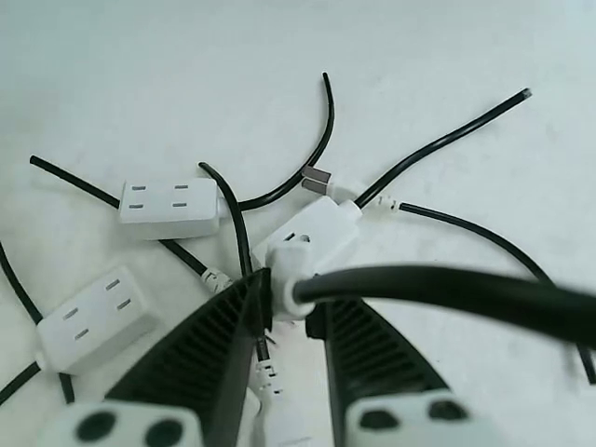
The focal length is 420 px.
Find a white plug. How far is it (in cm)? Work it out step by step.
Location: (108, 314)
Opposite edges: (38, 362), (141, 293)
Size in the image = √((141 − 38)² + (362 − 293)²) = 124 px
True size ≈ 5.7 cm
Depth = focal length × true size ÷ size in the image = 420 × 5.7 ÷ 124 = 19.3 cm
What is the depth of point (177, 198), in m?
0.214
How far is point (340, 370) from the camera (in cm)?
8.9
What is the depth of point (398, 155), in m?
0.244
